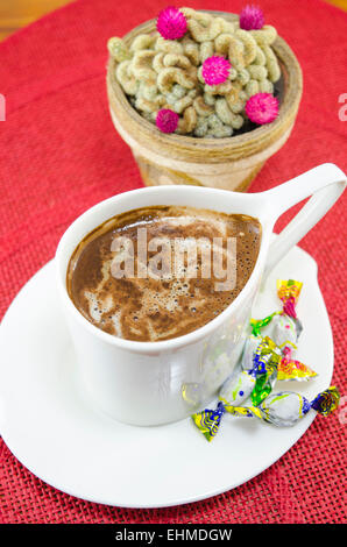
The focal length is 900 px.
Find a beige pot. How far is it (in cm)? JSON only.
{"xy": [205, 151], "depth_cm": 47.0}
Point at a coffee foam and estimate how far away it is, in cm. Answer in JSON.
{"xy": [154, 292], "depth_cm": 39.5}
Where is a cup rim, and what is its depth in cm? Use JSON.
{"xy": [162, 342], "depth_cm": 35.8}
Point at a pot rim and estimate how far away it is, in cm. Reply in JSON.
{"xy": [205, 143], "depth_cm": 47.1}
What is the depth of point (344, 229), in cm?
52.3
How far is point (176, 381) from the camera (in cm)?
38.5
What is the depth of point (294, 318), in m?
0.433
